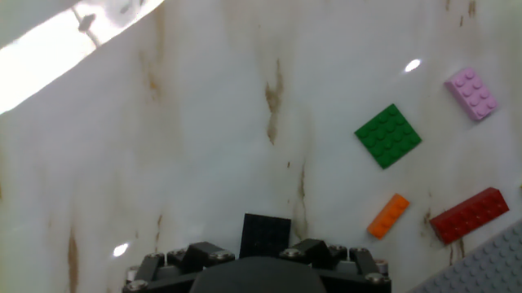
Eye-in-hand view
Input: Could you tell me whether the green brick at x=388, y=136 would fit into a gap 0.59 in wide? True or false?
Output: False
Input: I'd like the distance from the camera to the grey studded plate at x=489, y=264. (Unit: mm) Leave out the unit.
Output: 253
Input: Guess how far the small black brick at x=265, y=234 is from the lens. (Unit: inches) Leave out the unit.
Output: 9.7
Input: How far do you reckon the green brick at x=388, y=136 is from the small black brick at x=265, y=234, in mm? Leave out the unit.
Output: 105
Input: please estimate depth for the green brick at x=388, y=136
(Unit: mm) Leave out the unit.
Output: 246
